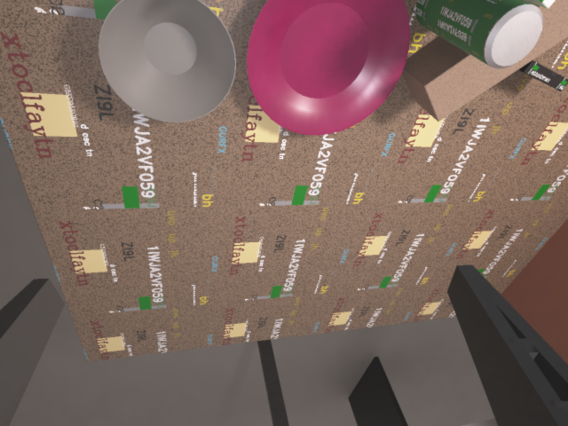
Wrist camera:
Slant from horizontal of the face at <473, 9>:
90 deg
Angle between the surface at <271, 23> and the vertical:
60 deg
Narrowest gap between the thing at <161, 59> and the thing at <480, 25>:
209 mm
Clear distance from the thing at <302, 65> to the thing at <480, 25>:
17 mm
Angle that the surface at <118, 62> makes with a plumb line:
43 deg
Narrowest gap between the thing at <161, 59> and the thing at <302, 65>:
21 mm
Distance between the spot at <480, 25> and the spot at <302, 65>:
182 mm
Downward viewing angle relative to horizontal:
46 deg
